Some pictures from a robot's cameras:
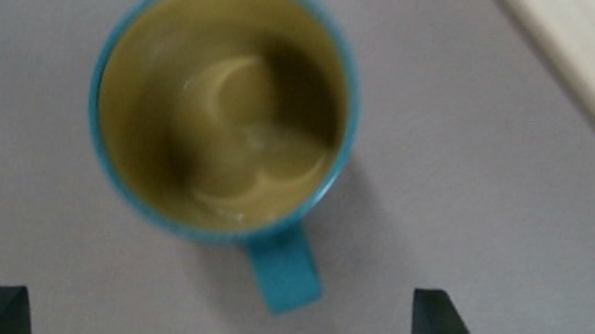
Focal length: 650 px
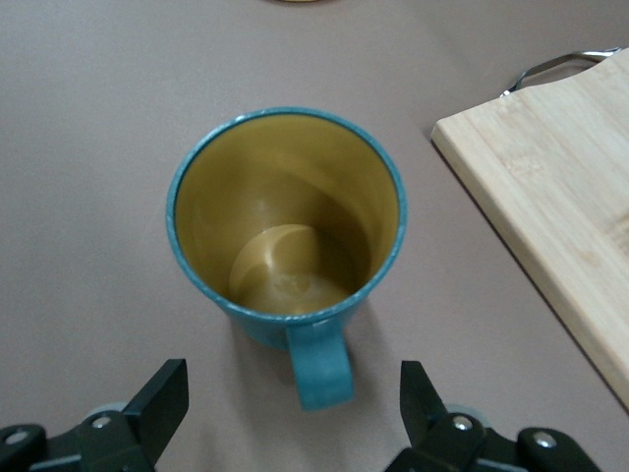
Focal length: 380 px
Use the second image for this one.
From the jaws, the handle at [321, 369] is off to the right as seen in the photo.
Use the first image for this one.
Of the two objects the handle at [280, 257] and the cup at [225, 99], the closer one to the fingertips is the handle.
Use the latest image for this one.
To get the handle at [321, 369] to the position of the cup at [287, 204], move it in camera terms 0.7 inches left, 2.4 inches up and 3.5 inches forward.
